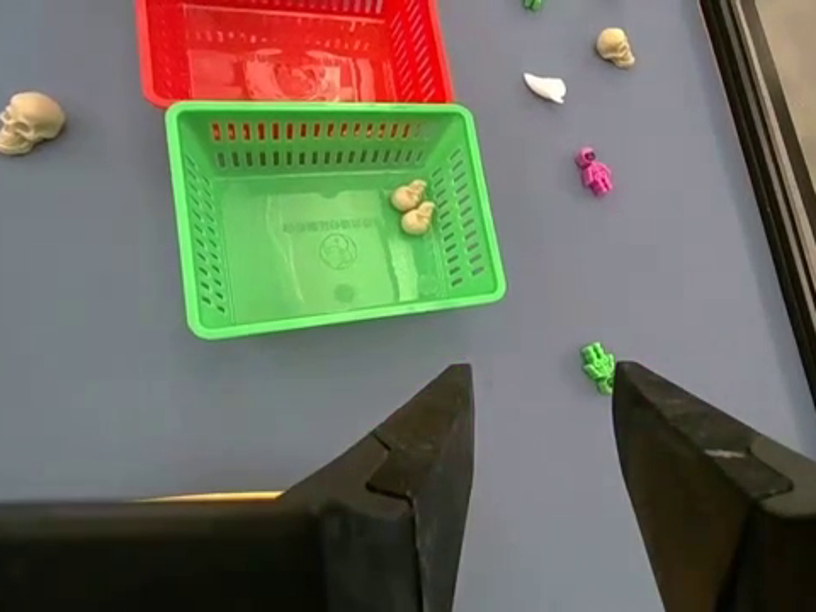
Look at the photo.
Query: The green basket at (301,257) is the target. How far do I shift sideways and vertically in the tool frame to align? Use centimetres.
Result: left 11.8 centimetres, down 2.9 centimetres
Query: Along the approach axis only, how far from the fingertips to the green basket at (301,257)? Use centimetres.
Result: roughly 20.9 centimetres
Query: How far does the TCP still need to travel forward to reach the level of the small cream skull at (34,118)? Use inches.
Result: roughly 7.4 inches
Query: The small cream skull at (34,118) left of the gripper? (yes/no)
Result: yes
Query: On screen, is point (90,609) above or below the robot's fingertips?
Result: below
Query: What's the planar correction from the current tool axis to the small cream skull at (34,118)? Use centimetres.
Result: left 23.5 centimetres, up 4.8 centimetres
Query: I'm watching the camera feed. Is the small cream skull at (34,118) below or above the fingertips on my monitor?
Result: above
